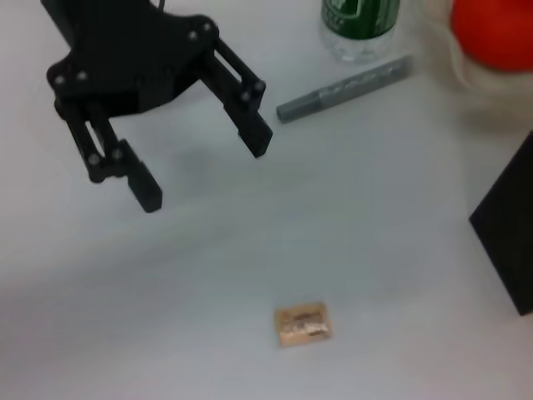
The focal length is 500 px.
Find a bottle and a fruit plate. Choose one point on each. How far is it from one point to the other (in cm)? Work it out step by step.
Bottle: at (358, 27), depth ≈ 37.0 cm
Fruit plate: at (481, 79), depth ≈ 38.5 cm
Gap across the image ≈ 10.2 cm
Depth gap = 38.5 - 37.0 = 1.5 cm
Total distance = √(gap across the image² + depth gap²) = √(10.2² + 1.5²) = 10.3 cm
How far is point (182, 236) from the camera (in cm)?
34.9
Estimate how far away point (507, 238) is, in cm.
30.3
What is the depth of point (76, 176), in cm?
37.3
